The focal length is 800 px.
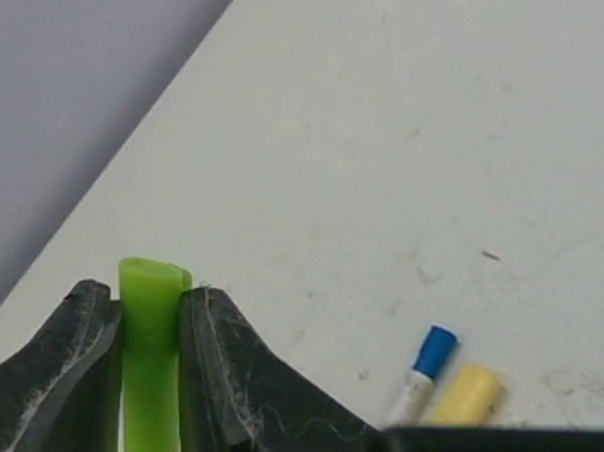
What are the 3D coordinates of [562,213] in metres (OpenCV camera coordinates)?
(0.158, -0.009, 0.528)

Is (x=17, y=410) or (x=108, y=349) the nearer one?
(x=17, y=410)

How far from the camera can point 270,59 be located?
0.74 m

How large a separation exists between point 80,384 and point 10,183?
683mm

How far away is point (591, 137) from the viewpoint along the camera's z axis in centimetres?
54.8

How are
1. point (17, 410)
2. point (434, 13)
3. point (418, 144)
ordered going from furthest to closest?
point (434, 13) → point (418, 144) → point (17, 410)

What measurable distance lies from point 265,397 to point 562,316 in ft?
1.42

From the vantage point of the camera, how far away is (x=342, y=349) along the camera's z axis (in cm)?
54.6

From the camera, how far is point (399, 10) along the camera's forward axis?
695 millimetres

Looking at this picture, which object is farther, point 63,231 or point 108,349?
point 63,231

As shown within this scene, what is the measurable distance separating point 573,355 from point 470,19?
292 mm

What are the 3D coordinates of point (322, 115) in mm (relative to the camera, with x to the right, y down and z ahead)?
(14, -92, 671)

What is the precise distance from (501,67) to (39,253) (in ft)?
1.48

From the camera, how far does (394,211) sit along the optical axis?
1.921 ft

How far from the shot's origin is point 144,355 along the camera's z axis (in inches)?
5.61

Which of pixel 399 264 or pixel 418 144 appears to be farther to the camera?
pixel 418 144

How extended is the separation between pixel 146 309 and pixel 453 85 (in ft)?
1.69

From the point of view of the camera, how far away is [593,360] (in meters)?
0.47

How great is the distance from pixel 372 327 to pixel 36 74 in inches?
15.41

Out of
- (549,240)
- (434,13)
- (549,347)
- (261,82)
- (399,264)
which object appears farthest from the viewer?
(261,82)

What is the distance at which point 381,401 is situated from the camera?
51.3cm

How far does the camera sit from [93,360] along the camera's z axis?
10.0cm

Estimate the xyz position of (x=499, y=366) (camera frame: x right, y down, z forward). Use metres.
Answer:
(0.112, 0.081, 0.494)
